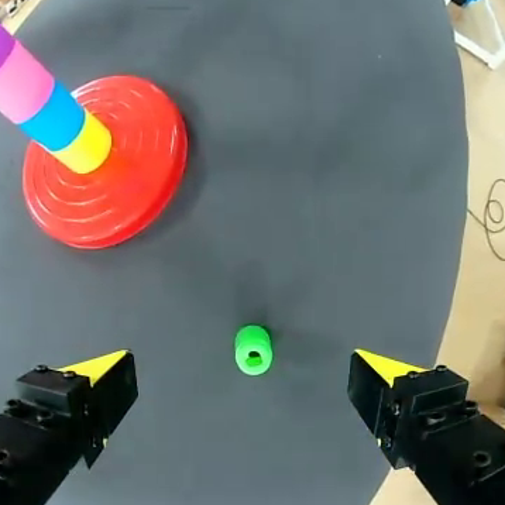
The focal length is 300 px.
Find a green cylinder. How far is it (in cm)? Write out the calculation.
Position in the image: (253, 350)
Endpoints: (234, 350), (272, 350)
Span in pixels = 272 - 234 = 38 px
Actual span ~ 2.5 cm
Depth = focal length * actual span / span in pixels = 300 * 2.5 / 38 = 19.7 cm
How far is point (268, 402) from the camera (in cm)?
23.4
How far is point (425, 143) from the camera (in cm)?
25.4
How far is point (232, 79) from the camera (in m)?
0.26
